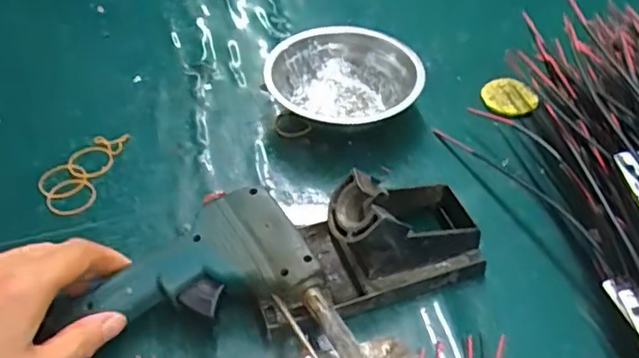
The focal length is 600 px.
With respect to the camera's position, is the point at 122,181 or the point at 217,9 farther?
the point at 217,9

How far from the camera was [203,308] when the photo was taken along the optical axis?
35.2 centimetres

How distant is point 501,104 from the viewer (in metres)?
0.51

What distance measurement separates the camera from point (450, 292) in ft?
1.26

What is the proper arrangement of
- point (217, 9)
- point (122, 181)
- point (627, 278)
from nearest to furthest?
point (627, 278)
point (122, 181)
point (217, 9)

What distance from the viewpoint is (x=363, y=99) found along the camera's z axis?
523 mm

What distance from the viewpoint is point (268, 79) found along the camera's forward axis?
486 mm

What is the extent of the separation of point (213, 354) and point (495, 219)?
22.0 centimetres

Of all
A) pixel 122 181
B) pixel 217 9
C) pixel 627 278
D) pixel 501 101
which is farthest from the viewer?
pixel 217 9

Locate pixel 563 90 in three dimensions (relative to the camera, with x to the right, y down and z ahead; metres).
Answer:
(0.185, -0.067, 0.456)

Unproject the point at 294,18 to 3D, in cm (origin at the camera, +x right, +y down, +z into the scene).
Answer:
(-2.5, -16.6, 62.4)

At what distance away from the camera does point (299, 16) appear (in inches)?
24.89

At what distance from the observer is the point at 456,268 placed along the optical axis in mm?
388

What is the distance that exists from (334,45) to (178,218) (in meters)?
0.22

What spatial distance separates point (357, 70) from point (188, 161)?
17.2 cm

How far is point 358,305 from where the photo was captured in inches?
14.59

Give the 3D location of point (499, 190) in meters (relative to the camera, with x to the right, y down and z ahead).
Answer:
(0.133, 0.008, 0.447)

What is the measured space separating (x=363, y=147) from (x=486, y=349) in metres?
0.19

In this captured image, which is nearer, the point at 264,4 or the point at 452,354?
the point at 452,354

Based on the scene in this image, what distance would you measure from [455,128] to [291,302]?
22.0 cm

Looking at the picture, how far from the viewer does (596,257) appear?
1.268 feet

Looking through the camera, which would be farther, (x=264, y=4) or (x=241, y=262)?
(x=264, y=4)

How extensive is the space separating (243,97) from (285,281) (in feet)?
0.73
